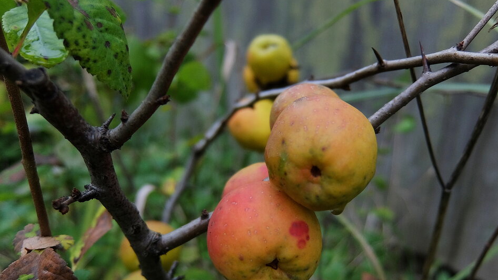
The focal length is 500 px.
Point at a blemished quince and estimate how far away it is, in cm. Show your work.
Position in the image: (321, 152)
Opposite edges: (312, 96), (332, 210)
Size in the image = √((332 − 312)² + (210 − 96)²) = 116 px
True size ≈ 4.6 cm
Depth = focal length × true size / size in the image = 500 × 4.6 / 116 = 19.8 cm
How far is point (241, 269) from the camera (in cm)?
21.4
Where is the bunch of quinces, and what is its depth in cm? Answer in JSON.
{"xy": [291, 191], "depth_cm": 21.0}
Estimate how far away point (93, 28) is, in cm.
19.6
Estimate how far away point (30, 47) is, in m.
0.209
